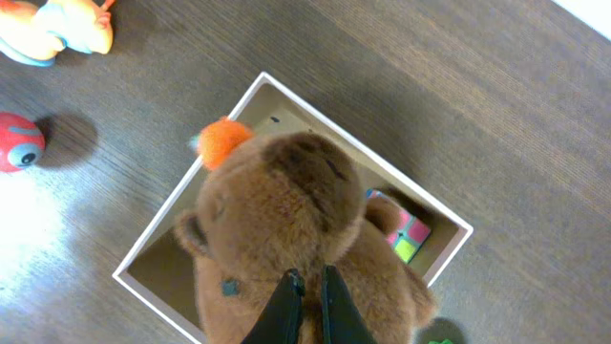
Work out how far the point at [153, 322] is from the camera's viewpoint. 32.8 centimetres.
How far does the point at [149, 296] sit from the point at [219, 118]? 18.2 centimetres.
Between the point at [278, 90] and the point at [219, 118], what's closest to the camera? The point at [278, 90].
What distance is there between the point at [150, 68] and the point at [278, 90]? 18.3 centimetres.
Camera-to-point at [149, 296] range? 22.6 centimetres.
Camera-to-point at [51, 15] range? 28.7 centimetres.
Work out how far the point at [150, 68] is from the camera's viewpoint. 33.2 centimetres.
